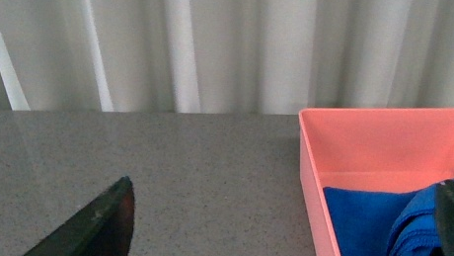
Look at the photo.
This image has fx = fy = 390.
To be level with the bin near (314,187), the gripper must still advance 0.241 metres.
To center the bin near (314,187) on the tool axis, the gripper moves 0.065 metres to the right and 0.218 metres down.
